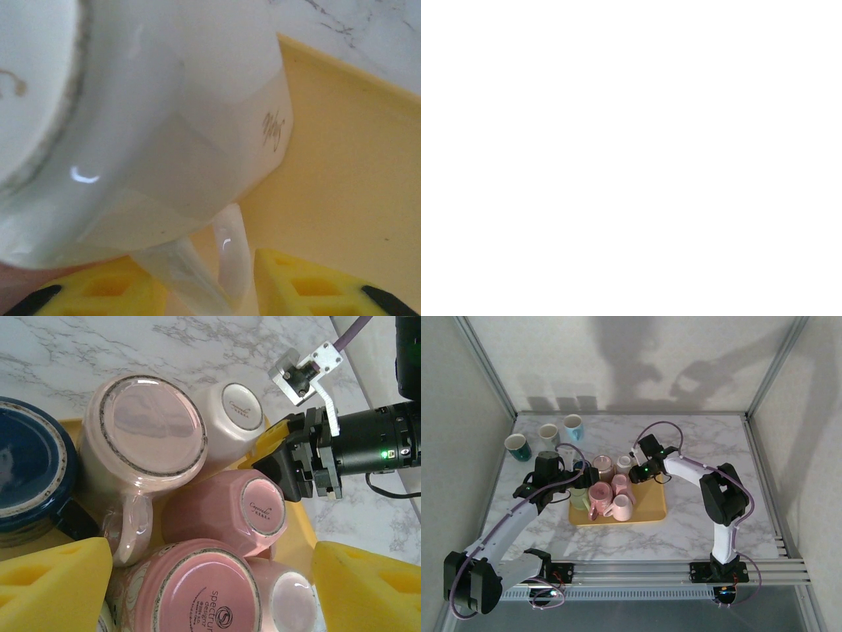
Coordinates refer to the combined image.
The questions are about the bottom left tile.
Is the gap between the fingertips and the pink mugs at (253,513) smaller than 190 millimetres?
yep

